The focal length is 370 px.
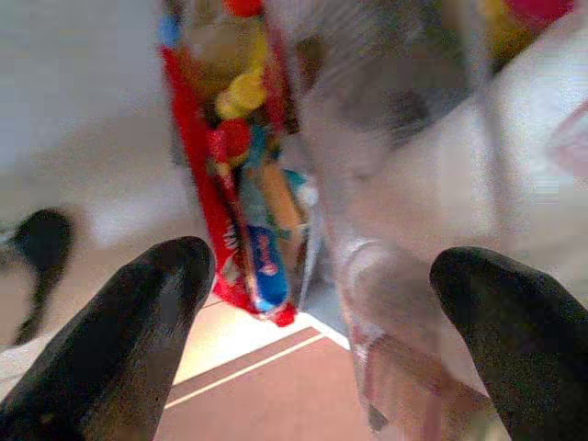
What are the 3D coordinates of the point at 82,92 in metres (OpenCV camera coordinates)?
(-0.310, -0.181, 0.541)

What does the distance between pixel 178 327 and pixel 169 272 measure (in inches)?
0.51

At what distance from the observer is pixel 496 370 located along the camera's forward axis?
77mm

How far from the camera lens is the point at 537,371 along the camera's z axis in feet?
0.22

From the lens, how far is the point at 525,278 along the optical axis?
0.07 m

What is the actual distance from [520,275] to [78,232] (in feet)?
1.99

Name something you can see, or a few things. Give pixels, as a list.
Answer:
- blurred red snack packet (220, 229)
- clear plastic door bin (404, 183)

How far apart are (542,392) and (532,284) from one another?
0.02m

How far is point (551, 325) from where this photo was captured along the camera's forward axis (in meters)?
0.06

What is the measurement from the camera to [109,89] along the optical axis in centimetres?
55.4

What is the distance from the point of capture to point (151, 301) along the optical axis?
6.8cm

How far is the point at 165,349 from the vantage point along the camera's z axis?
7.4 centimetres

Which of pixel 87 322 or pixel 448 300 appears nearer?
pixel 87 322

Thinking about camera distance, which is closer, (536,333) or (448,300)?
(536,333)

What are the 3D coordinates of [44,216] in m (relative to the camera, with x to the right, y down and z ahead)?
(-0.365, 0.000, 0.542)

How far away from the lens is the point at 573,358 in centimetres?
6.1

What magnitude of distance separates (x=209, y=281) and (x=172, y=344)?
28mm
